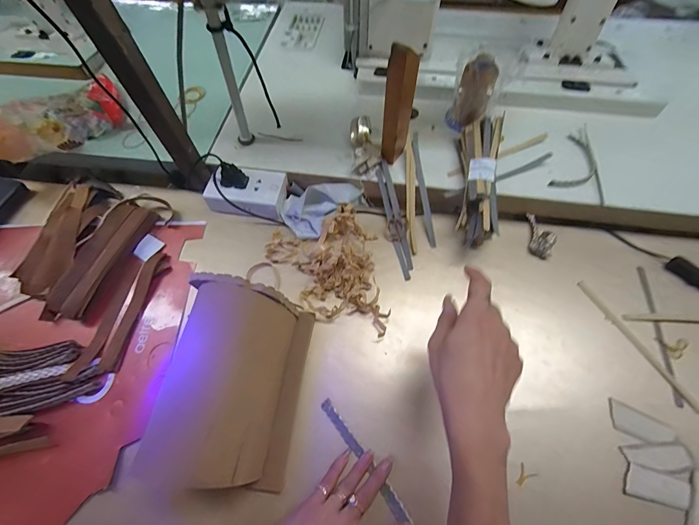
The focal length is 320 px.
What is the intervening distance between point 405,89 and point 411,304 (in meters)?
0.290

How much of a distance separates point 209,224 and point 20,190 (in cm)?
35.2

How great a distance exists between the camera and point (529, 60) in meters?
0.614

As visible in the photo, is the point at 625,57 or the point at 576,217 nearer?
the point at 576,217

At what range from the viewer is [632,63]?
2.162 ft

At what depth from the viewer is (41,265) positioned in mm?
479

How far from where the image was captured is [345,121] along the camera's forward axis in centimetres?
58.7

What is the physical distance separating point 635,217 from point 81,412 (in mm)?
823

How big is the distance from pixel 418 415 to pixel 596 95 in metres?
0.617

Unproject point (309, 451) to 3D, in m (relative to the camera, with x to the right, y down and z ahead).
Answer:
(-0.046, 0.219, 0.374)

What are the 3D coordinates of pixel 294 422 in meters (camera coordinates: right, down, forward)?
(-0.065, 0.191, 0.385)

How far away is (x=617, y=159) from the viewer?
1.702 ft

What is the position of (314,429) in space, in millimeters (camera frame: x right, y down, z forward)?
(-41, 200, 385)

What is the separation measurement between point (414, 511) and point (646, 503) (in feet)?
0.803

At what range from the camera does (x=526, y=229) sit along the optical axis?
51.0 cm

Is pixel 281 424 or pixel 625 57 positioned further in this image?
pixel 625 57

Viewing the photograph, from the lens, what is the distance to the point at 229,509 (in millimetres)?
352

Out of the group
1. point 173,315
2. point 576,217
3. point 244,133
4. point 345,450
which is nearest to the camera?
point 345,450

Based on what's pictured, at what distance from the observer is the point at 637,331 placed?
1.405 feet

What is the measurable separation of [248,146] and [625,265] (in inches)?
24.60

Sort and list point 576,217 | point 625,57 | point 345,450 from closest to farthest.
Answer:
point 345,450 < point 576,217 < point 625,57

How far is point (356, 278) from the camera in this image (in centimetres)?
46.3

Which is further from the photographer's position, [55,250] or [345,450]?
[55,250]
